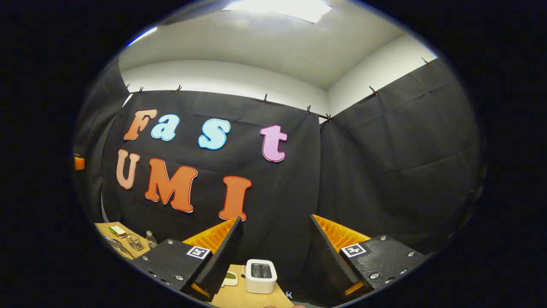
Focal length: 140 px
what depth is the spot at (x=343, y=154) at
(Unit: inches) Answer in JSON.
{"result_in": 34.2}
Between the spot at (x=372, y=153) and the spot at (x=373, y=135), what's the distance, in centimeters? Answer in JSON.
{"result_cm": 12.5}
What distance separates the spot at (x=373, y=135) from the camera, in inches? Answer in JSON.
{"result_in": 25.3}
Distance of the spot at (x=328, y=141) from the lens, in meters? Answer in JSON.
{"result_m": 1.049}
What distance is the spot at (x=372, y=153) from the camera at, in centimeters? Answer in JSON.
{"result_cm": 63.2}
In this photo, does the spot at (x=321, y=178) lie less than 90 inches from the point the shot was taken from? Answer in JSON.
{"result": true}
